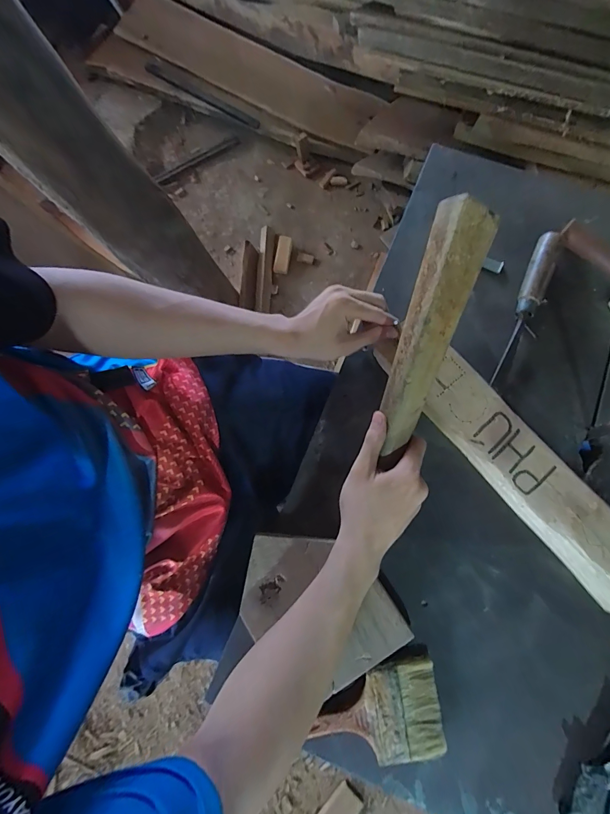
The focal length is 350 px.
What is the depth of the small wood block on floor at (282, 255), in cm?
128.1
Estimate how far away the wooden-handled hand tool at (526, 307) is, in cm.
45.6
